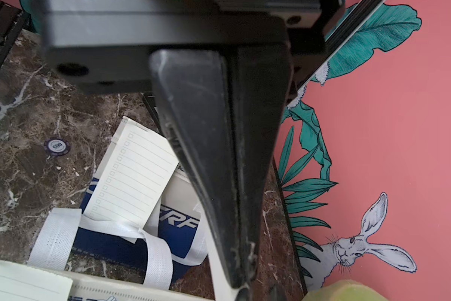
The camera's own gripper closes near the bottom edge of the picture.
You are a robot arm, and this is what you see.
What's the left-right separation from the fingertips to the white receipt strip at (220,294) in inches?
Answer: 0.6 in left
How far to go forward till I'm level with the white receipt strip at (220,294) in inches?
Answer: 0.3 in
